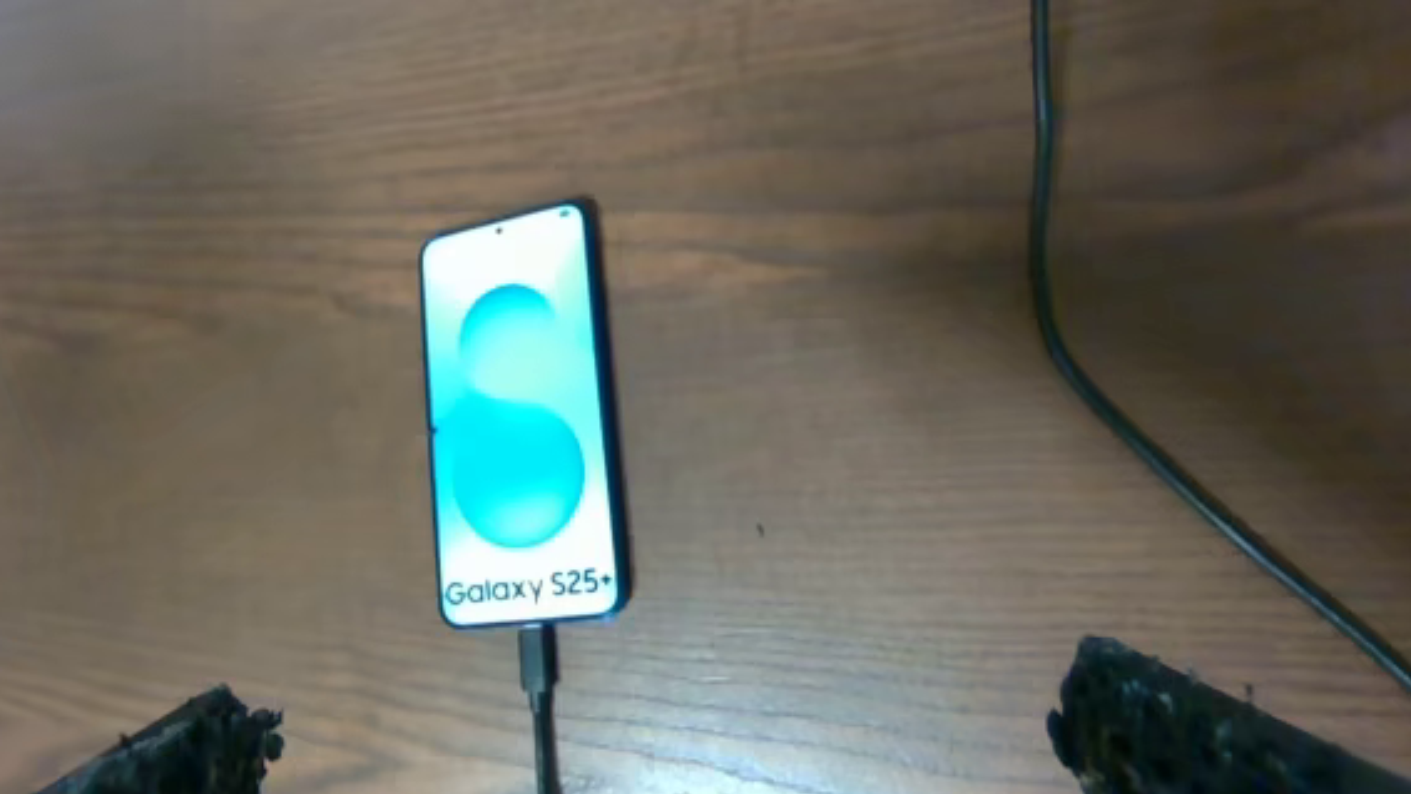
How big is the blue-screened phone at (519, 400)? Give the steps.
Physical span ≈ 15.5 cm
Opposite edges: (505, 219), (536, 621)
Span in the image = √((536 - 505)² + (621 - 219)²) = 403 px
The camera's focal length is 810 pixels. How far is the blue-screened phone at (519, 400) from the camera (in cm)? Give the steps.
Distance = focal length × physical span / span in the image = 810 × 15.5 / 403 = 31.2 cm
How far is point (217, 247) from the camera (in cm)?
37.6
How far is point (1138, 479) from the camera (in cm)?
24.4
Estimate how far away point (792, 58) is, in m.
0.297
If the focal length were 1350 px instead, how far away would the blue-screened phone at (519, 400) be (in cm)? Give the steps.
Distance = focal length × physical span / span in the image = 1350 × 15.5 / 403 = 51.9 cm
